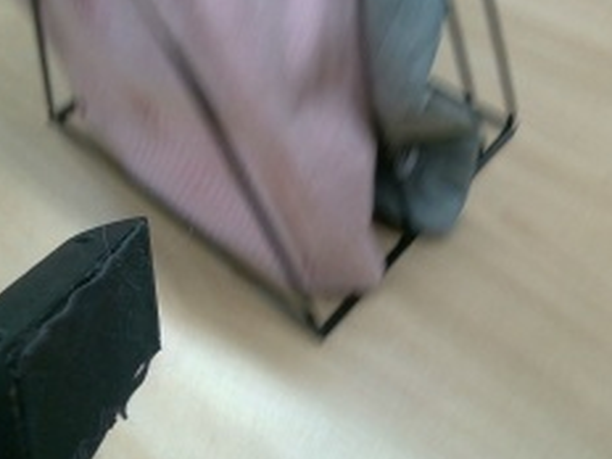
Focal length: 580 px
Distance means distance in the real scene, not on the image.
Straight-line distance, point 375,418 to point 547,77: 224 millimetres.
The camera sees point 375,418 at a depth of 217 millimetres.
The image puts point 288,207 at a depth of 204 millimetres.
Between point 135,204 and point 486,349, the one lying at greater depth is point 135,204.
